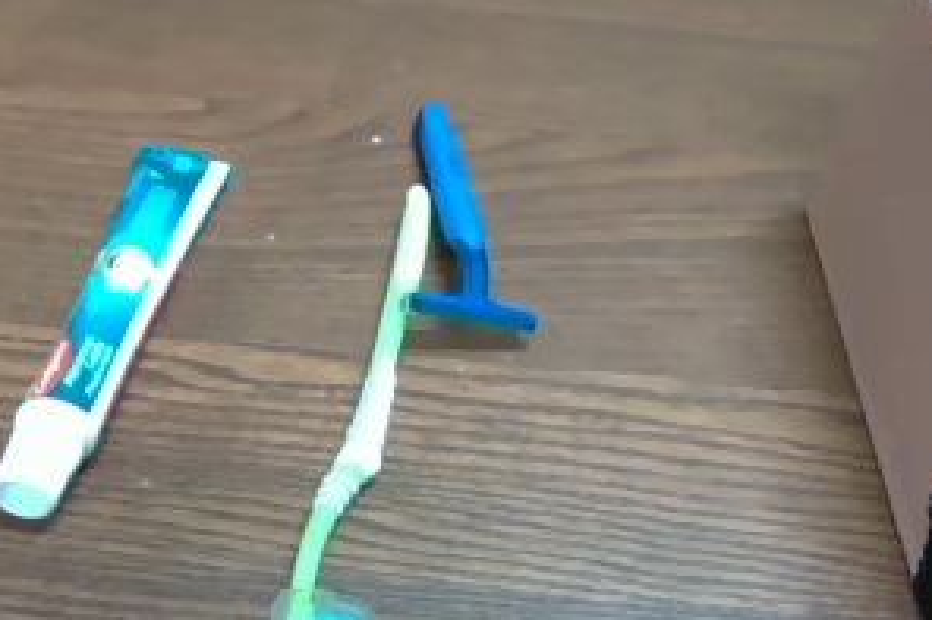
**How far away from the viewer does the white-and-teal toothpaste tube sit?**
341 mm

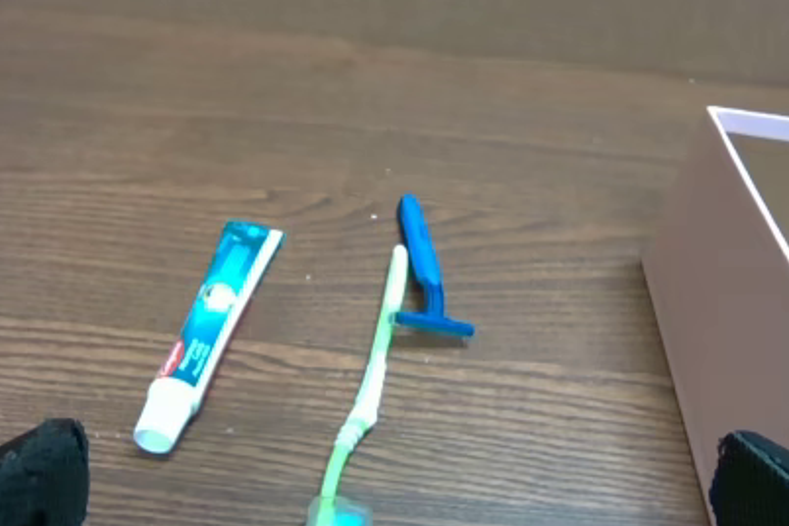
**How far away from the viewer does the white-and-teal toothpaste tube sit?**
343 mm

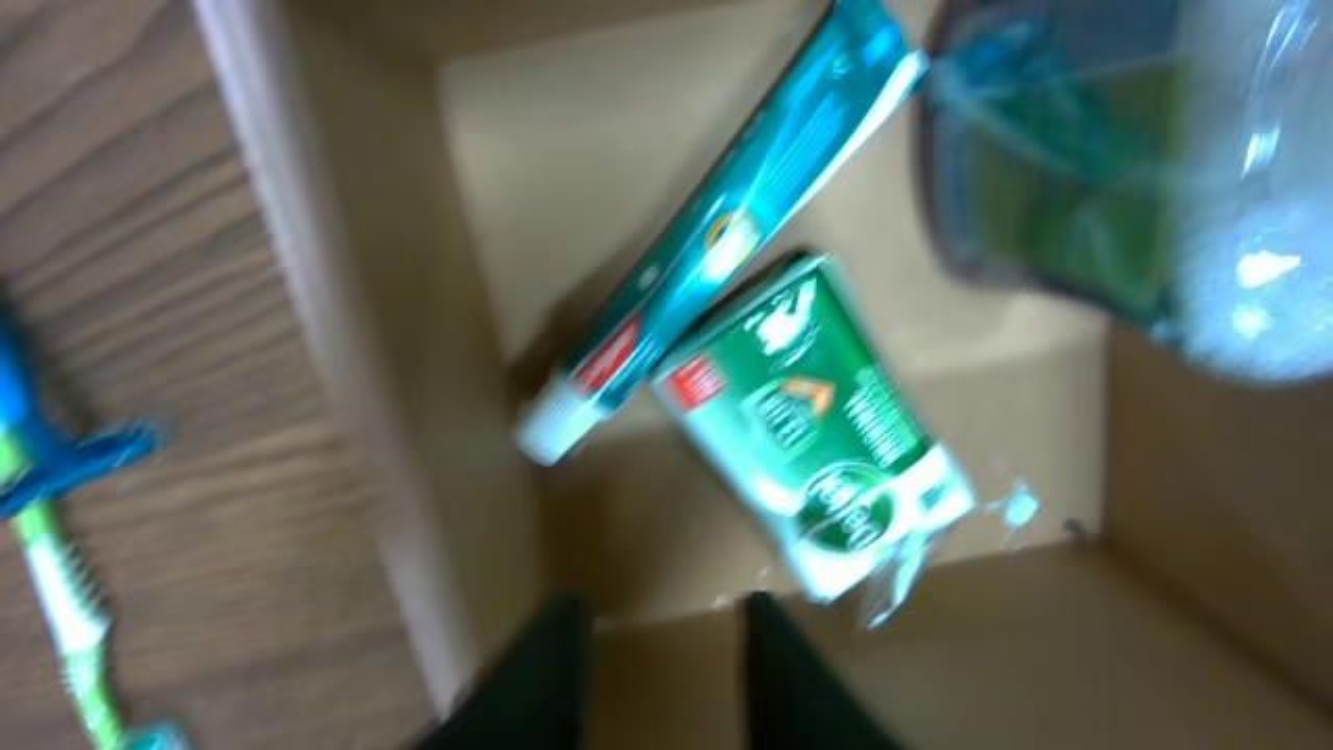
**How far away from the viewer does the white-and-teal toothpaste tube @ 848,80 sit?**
175 mm

